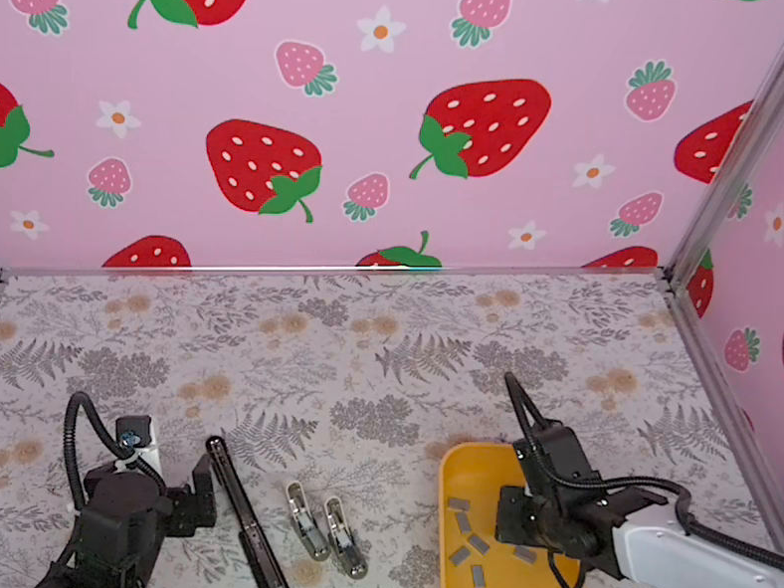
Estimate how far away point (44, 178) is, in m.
1.12
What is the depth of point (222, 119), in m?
1.06
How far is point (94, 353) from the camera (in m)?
1.13
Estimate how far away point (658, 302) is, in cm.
120.4
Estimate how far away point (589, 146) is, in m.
1.09
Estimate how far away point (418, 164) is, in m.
1.12
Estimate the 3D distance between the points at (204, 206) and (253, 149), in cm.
13.2
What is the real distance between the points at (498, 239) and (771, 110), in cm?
41.3
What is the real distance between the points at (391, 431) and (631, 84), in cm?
59.3
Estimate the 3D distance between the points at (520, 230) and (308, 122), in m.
0.41
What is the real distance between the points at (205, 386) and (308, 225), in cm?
32.2
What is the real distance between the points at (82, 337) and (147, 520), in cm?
55.8
